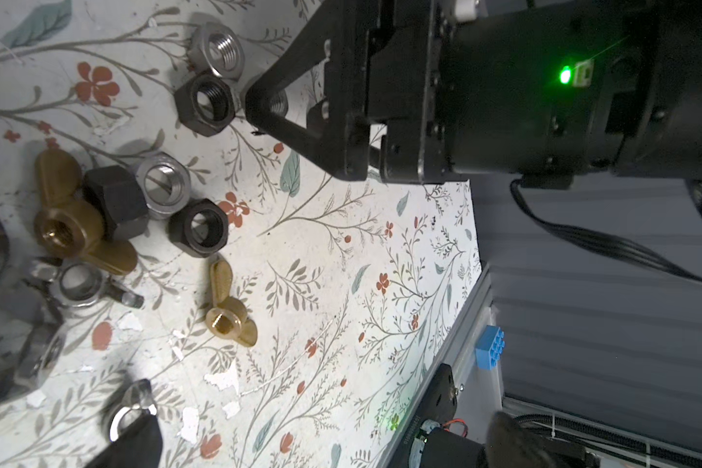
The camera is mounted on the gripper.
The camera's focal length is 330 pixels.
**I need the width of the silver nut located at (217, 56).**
Roughly 2.8 centimetres

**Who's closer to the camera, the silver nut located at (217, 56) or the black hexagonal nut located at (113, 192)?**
The black hexagonal nut

